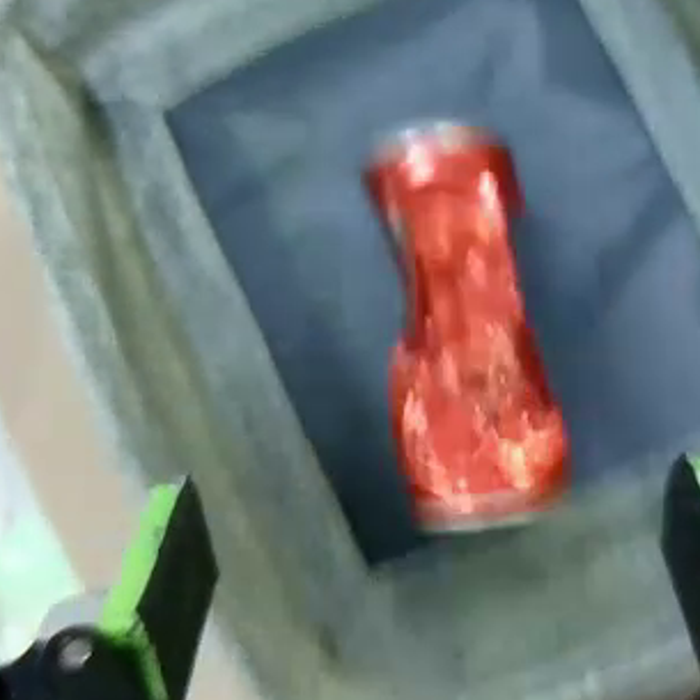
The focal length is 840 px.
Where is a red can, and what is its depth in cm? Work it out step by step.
Pixel: (478, 425)
Edge pixels: (423, 129), (496, 524)
Size in the image = √((496 − 423)² + (524 − 129)²) = 402 px
Physical size ≈ 12.3 cm
Distance = focal length × physical size ÷ size in the image = 840 × 12.3 ÷ 402 = 25.7 cm
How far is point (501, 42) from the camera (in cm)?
29.7
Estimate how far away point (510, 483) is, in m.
0.25
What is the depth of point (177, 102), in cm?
31.6
